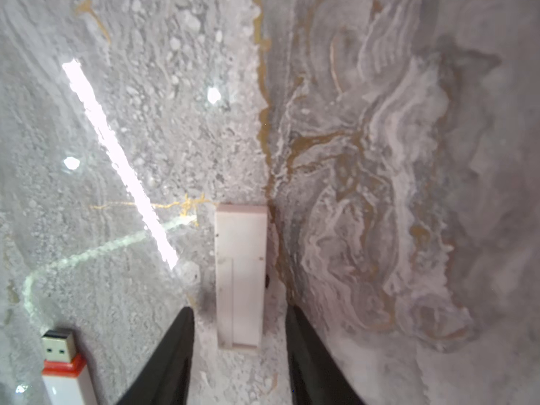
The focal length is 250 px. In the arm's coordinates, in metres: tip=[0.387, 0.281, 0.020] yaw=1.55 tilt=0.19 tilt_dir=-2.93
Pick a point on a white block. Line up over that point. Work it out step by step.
White block: at (241, 334)
Where the gripper would land: (238, 321)
Gap right in the picture ≈ 0.000 m
Gap up in the picture ≈ -0.006 m
Picture right, in the arm's axes = (cos(yaw), sin(yaw)) = (cos(1.55), sin(1.55)) = (0.021, 1.000)
Picture up, in the arm's axes = (-sin(yaw), cos(yaw)) = (-1.000, 0.021)
Move = gap right × picture right + gap up × picture up = 0.000 × (0.021, 1.000) + (-0.006) × (-1.000, 0.021) = (0.006, 0.000) m
New position = tip + move = (0.387, 0.281) + (0.006, 0.000) = (0.393, 0.281) m
Length of the move = √(0.006² + 0.000²) = 0.006 m
Already lined up (within 0.02 m)? 0.006 < 0.02, so yes
